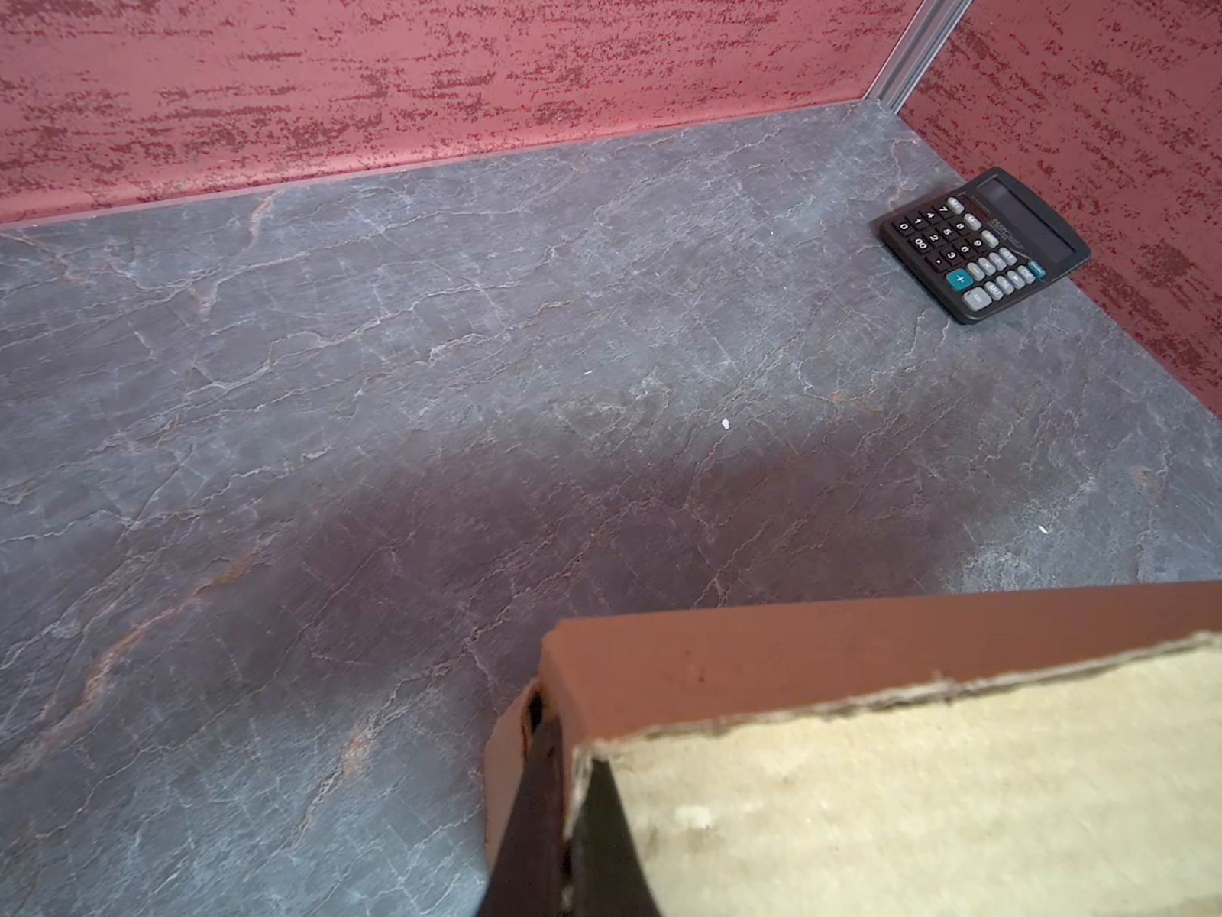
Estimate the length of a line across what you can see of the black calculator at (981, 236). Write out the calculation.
True span ≈ 12.2 cm
Opposite edges: (954, 189), (1018, 301)
Span in the image = sqrt((1018 - 954)^2 + (301 - 189)^2) = 129 px
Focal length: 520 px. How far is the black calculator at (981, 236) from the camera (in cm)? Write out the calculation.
Depth = focal length * true span / span in the image = 520 * 12.2 / 129 = 49.2 cm
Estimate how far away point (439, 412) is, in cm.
31.1
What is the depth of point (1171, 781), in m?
0.12
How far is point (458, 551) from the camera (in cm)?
27.6
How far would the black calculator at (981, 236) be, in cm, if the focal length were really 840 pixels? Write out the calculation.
Depth = focal length * true span / span in the image = 840 * 12.2 / 129 = 79.4 cm
